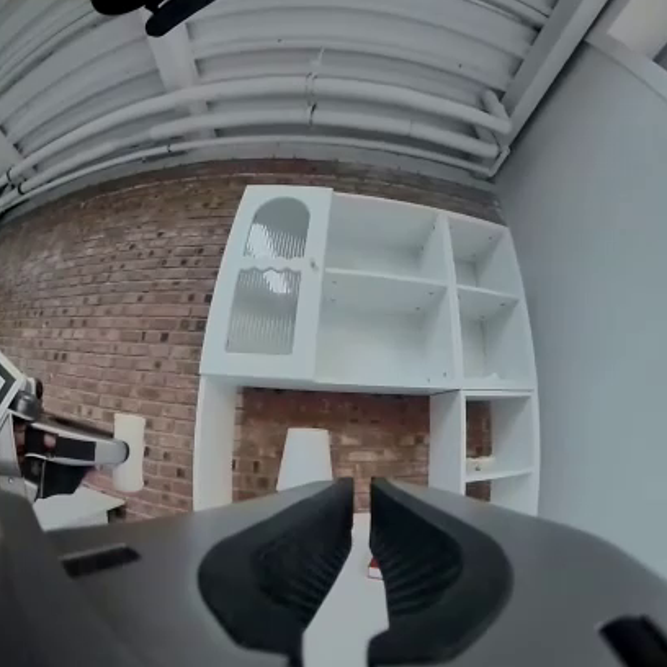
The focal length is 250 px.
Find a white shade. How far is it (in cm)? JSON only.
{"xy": [304, 460], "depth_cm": 61.6}
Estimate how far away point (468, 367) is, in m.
0.94
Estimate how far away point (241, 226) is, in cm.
67.0
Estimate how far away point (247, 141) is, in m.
1.02
